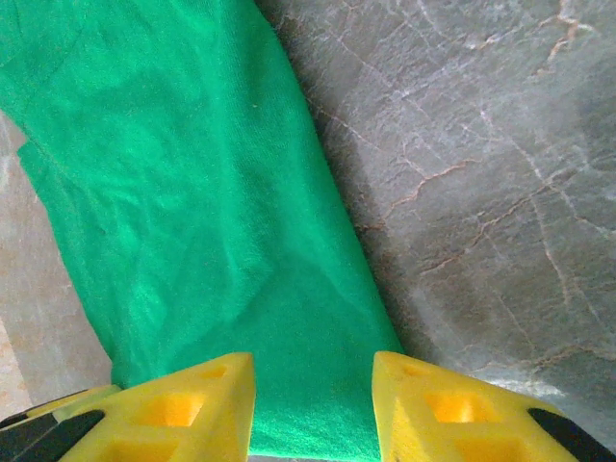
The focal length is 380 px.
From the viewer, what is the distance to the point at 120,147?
0.170 m

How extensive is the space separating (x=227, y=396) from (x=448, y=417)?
0.042 m

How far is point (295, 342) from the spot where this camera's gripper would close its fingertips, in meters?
0.035

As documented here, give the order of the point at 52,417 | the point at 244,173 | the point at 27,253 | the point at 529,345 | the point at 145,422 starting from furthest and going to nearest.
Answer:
the point at 27,253
the point at 52,417
the point at 244,173
the point at 529,345
the point at 145,422

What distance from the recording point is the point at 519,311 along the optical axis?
9.1 cm

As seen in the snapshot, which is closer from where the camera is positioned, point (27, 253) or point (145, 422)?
point (145, 422)

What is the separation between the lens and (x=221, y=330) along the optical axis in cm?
15.0

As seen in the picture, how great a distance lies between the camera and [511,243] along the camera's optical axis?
8.9 cm

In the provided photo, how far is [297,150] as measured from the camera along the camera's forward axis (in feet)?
0.371

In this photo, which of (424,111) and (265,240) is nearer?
(424,111)

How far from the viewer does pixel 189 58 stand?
5.29 inches

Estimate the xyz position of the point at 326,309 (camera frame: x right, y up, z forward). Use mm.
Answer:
(5, -26, 121)

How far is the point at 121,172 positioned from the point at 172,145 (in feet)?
0.136

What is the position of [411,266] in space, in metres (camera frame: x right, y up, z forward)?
(0.028, -0.011, 0.107)

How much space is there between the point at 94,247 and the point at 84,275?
0.031 meters

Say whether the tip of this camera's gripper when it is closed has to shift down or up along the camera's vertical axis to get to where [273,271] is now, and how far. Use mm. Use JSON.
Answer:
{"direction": "up", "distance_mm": 20}

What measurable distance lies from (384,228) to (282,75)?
0.054m

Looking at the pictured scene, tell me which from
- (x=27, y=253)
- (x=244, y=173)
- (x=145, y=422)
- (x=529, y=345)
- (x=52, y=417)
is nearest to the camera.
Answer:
(x=145, y=422)

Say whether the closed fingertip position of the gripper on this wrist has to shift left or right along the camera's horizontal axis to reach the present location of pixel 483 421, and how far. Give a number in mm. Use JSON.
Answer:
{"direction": "right", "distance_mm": 30}

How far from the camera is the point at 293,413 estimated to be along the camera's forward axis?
127 millimetres

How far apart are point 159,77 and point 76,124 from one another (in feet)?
0.237

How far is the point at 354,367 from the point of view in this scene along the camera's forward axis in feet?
0.385

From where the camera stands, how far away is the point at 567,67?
7.5 centimetres

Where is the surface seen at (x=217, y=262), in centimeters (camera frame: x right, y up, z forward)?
(-3.8, -1.4, 14.9)

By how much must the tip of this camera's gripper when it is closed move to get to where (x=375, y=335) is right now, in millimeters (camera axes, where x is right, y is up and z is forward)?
(19, 3, 19)

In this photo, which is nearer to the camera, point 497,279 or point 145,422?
point 145,422
